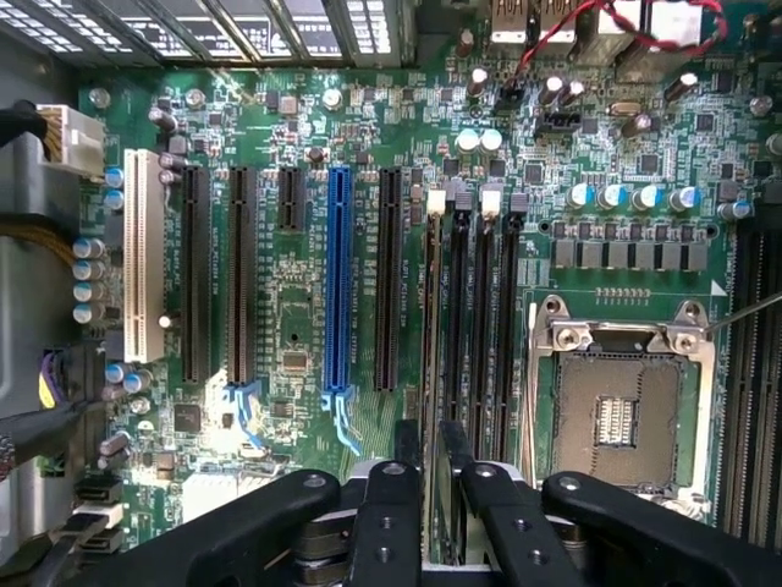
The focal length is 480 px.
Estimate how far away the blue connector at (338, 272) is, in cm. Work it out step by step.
True span ≈ 9.0 cm
Endpoints: (336, 394), (341, 165)
Span in the image = sqrt((341 - 336)^2 + (394 - 165)^2) = 229 px
Distance from the camera = focal length * true span / span in the image = 480 * 9.0 / 229 = 18.9 cm
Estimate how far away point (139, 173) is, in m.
0.187
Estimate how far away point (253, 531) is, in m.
0.084
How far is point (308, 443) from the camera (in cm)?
20.6
